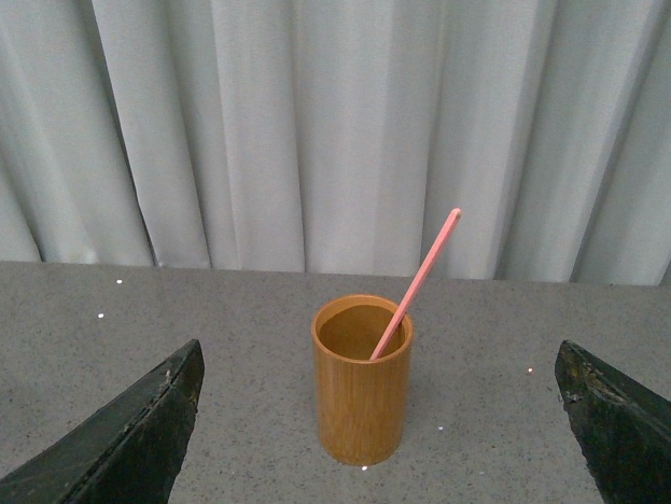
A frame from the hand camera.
What's the depth of the holder seen at (362, 381) in this frame?
(A) 12.6 centimetres
(B) 51.2 centimetres
(C) 20.1 centimetres
(D) 32.1 centimetres

(D)

In this picture, how far from the camera is the spot at pixel (644, 338)?
(A) 51.7 centimetres
(B) 162.2 centimetres
(C) 110.8 centimetres
(D) 75.7 centimetres

(A)

Which is further into the scene, the spot at pixel (50, 476) or the spot at pixel (41, 280)?
(A) the spot at pixel (41, 280)
(B) the spot at pixel (50, 476)

(A)

The spot at pixel (120, 347) vs the spot at pixel (284, 262): is the first one farther from the camera?
(A) Yes
(B) No

(B)

